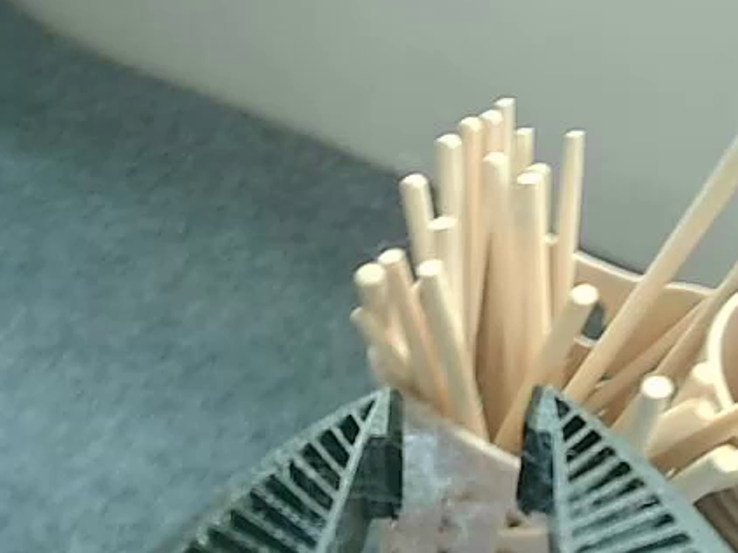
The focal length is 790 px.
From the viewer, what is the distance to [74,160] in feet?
1.623

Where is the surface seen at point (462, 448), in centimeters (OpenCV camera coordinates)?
(2.1, 3.8, 17.3)

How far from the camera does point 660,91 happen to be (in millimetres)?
376

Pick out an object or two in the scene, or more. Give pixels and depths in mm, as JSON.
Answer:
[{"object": "chopstick", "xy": [487, 263], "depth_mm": 184}]

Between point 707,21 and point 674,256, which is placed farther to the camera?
point 707,21

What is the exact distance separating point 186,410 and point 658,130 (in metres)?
0.264

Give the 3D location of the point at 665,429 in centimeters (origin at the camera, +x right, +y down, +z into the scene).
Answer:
(5.6, 2.9, 14.6)

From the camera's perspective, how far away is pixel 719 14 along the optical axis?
34.0 cm

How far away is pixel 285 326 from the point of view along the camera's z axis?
399 millimetres

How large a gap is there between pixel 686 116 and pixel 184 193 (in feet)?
0.930

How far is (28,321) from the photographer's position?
1.298 ft

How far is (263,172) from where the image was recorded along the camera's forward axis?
497 millimetres

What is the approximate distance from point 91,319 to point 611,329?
0.901 feet

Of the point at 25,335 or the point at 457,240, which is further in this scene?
the point at 25,335

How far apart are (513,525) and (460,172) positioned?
0.087 meters

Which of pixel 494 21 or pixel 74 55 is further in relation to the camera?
pixel 74 55

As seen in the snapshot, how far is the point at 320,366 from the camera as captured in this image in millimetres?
380

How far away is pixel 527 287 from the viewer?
0.181 m
